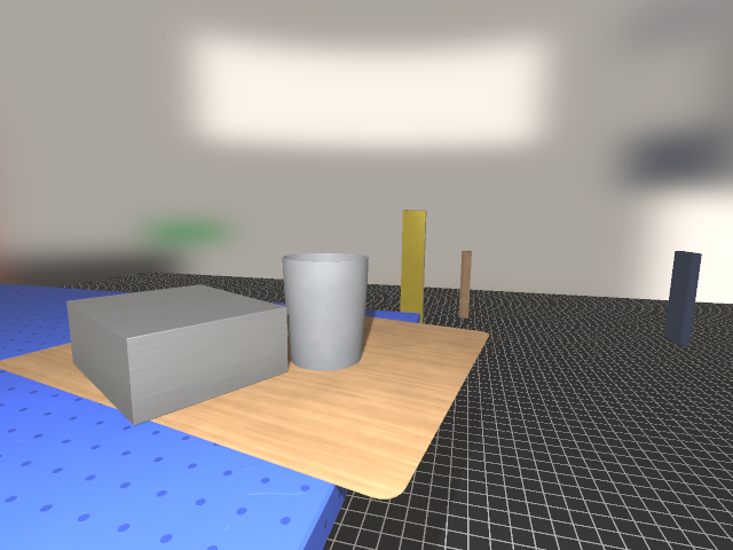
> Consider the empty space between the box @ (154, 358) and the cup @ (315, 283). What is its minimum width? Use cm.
Approximately 1.2 cm.
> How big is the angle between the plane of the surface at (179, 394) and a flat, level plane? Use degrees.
Approximately 90°.
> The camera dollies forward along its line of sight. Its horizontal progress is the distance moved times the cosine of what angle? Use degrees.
Approximately 8°.
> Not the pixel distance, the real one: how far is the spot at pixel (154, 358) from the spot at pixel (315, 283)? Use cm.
Approximately 16.3 cm.
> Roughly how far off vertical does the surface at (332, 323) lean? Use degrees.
Approximately 4°.
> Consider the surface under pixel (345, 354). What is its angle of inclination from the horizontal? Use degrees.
Approximately 85°.
